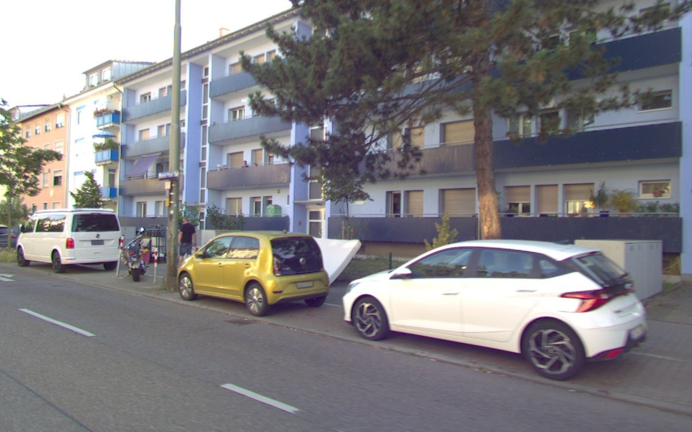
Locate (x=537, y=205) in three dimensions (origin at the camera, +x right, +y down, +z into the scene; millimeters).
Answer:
(7044, -382, 18898)

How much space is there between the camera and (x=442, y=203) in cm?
2151

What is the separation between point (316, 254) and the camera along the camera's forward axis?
31.2 feet

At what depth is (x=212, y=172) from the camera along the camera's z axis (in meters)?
30.6

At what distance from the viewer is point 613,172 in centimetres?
1718

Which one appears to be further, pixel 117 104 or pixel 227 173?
pixel 117 104

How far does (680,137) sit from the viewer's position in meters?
15.0

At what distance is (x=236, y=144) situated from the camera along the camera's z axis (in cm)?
2960

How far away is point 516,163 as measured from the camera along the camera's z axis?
18.1 metres

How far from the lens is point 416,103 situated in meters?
14.0

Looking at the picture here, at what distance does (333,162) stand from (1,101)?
15.2 metres

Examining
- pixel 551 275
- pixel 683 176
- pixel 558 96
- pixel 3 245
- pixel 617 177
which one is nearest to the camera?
pixel 551 275

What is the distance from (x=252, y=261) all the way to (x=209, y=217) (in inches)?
887

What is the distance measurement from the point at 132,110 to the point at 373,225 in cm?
2630

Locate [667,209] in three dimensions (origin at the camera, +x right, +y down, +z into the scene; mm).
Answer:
(9664, -193, 15651)

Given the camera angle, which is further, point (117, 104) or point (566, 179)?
point (117, 104)

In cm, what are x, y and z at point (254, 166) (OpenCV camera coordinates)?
(-549, -289, 2960)

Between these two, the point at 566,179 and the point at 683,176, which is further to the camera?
the point at 566,179

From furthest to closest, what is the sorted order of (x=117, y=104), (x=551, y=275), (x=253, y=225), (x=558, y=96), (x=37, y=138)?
1. (x=37, y=138)
2. (x=117, y=104)
3. (x=253, y=225)
4. (x=558, y=96)
5. (x=551, y=275)

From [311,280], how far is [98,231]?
31.9ft

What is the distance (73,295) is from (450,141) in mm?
15485

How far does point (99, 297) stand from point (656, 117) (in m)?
17.0

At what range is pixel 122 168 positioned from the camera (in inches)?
1502
